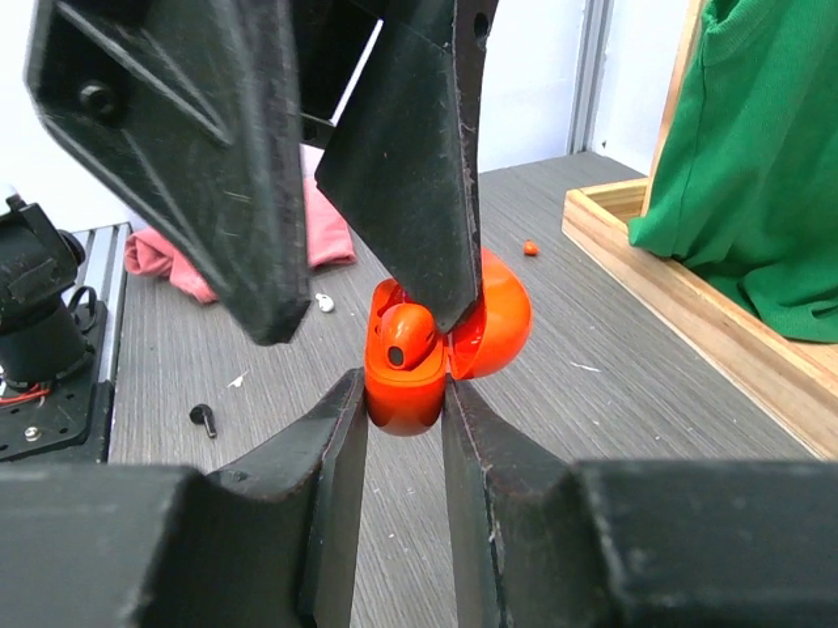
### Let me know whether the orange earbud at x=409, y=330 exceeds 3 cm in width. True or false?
false

